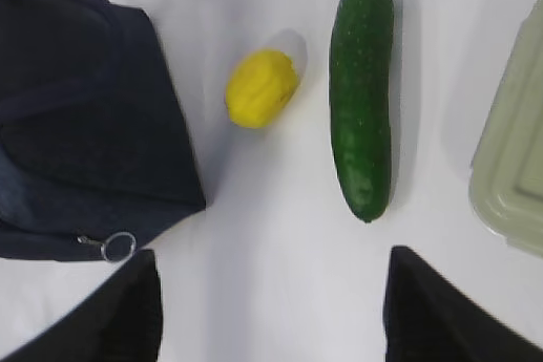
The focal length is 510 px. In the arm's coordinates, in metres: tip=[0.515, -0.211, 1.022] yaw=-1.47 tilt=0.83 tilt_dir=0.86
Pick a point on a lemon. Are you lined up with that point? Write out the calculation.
Lemon: at (263, 87)
Spot straight below the gripper: (504, 257)
Gap right in the image ≈ -0.153 m
Gap up in the image ≈ 0.128 m
Image right, in the arm's axes = (cos(yaw), sin(yaw)) = (cos(-1.47), sin(-1.47)) = (0.101, -0.995)
Image up, in the arm's axes = (-sin(yaw), cos(yaw)) = (0.995, 0.101)
Move = gap right × image right + gap up × image up = -0.153 × (0.101, -0.995) + 0.128 × (0.995, 0.101) = (0.112, 0.165) m
New position = tip + move = (0.515, -0.211) + (0.112, 0.165) = (0.627, -0.046) m
Distance to move = √(0.112² + 0.165²) = 0.199 m
Lined up (within 0.02 m)? 0.199 ≥ 0.02, so no
